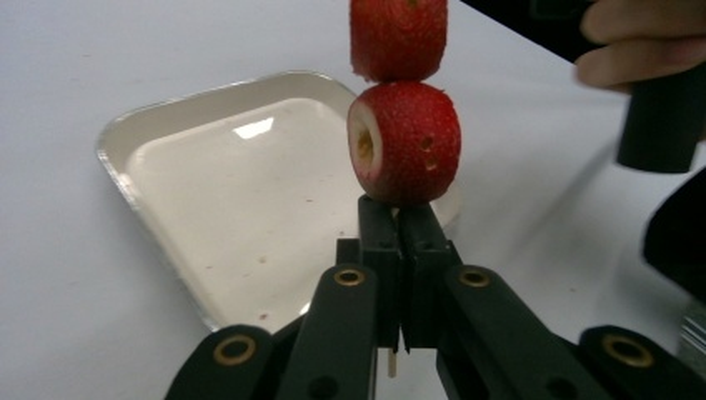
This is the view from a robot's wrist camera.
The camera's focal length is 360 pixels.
In camera coordinates, the surface at <465, 240> has a depth of 20.7 centimetres.
Measured from the camera, the farther of the shiny metal tray at <159, 134> and the surface at <606, 60> is the shiny metal tray at <159, 134>.
The surface at <109, 129> is at a depth of 17.5 centimetres.
The distance between the camera and the surface at <468, 185> comes out to 23.9 centimetres.
Of the surface at <598, 75> and the surface at <65, 372>, the shallower in depth is the surface at <65, 372>.
The camera is separated from the surface at <57, 287> by 14.2 centimetres.
